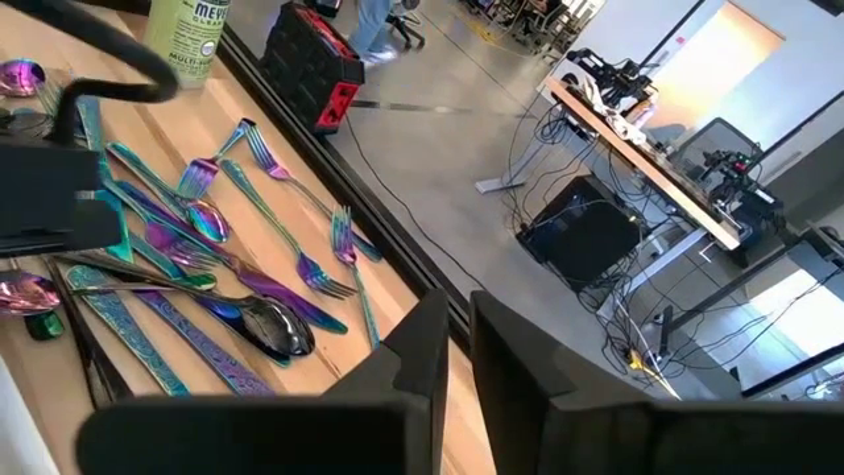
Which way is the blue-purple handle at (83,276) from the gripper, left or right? left
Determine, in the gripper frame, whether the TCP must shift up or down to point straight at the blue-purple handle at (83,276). down
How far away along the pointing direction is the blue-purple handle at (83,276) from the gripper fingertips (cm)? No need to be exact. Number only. 16
